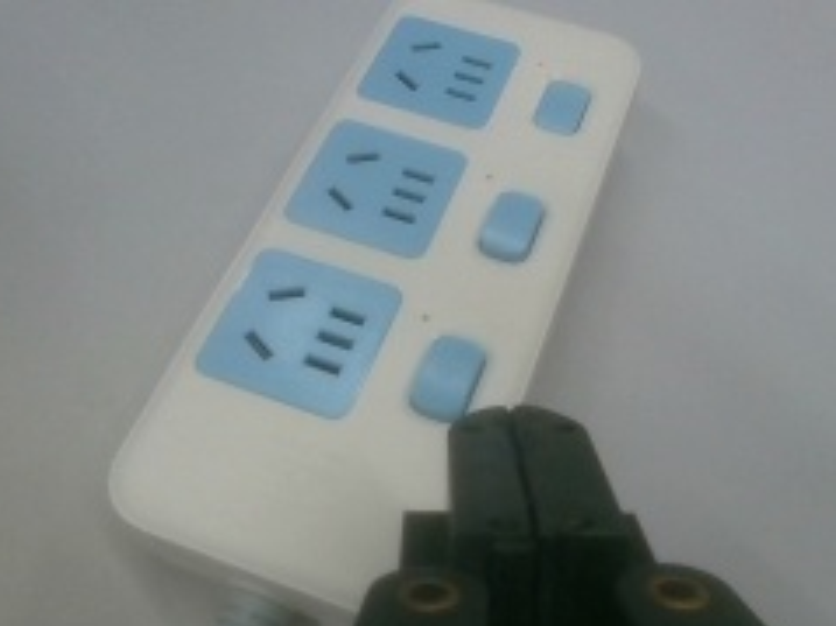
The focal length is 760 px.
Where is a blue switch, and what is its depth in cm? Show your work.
Pixel: (452, 365)
Endpoints: (422, 368), (474, 389)
Size in pixels = √((474 − 422)² + (389 − 368)²) = 56 px
Physical size ≈ 1.1 cm
Distance from the camera = focal length × physical size / size in pixels = 760 × 1.1 / 56 = 14.9 cm
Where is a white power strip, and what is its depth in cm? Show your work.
Pixel: (369, 333)
Endpoints: (262, 219), (525, 379)
Size in pixels = √((525 − 262)² + (379 − 219)²) = 308 px
Physical size ≈ 7.0 cm
Distance from the camera = focal length × physical size / size in pixels = 760 × 7.0 / 308 = 17.3 cm
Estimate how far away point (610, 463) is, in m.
0.18
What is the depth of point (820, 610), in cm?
16.9
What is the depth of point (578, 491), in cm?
8.8
